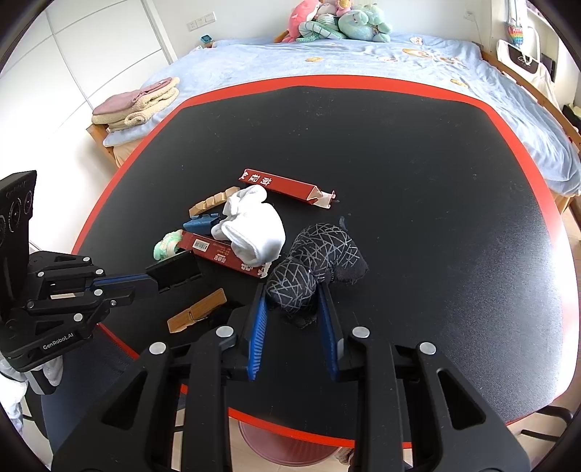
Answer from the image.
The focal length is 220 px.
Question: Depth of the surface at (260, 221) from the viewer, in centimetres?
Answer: Roughly 14.6 centimetres.

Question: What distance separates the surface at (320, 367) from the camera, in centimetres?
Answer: Roughly 12.5 centimetres.

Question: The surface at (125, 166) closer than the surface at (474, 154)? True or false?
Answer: False.

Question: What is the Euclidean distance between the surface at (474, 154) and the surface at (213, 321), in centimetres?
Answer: Roughly 32.9 centimetres.

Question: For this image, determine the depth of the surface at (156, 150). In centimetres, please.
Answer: Roughly 33.3 centimetres.

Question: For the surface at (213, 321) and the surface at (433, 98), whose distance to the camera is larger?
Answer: The surface at (433, 98).

